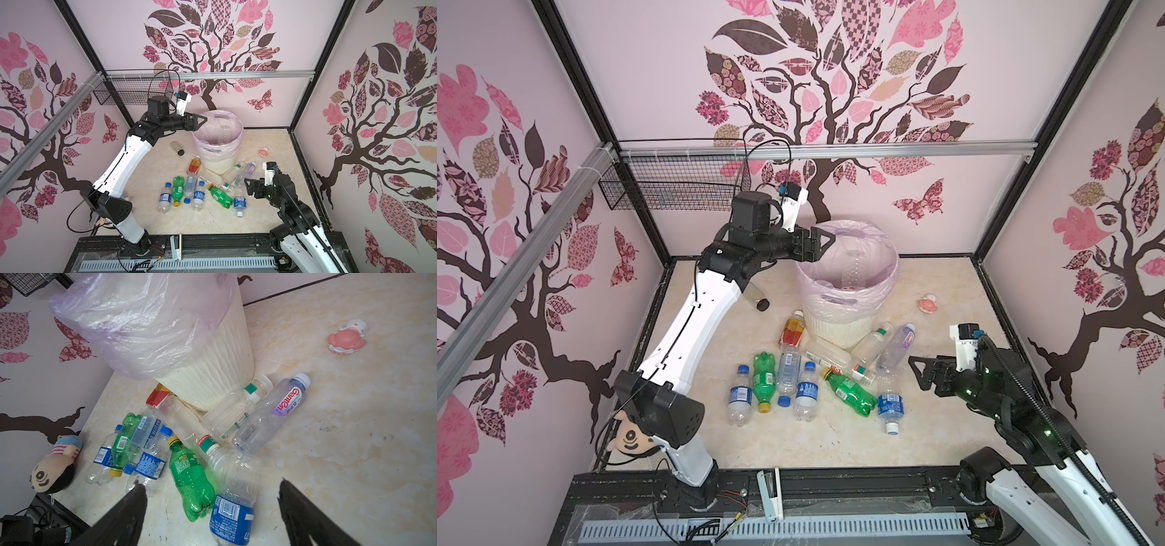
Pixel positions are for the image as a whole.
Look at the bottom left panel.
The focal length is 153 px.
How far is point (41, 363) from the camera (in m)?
0.585
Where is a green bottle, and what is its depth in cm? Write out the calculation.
Position in the image: (191, 480)
Edges: (177, 438), (203, 510)
Apparent span = √((203 - 177)² + (510 - 438)²) = 77 px
Actual span ≈ 14.8 cm
Depth = focal length × actual span / apparent span = 153 × 14.8 / 77 = 29.4 cm
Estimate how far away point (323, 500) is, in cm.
23.5
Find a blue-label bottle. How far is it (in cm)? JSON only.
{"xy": [233, 518], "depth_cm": 22.3}
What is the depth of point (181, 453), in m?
0.318
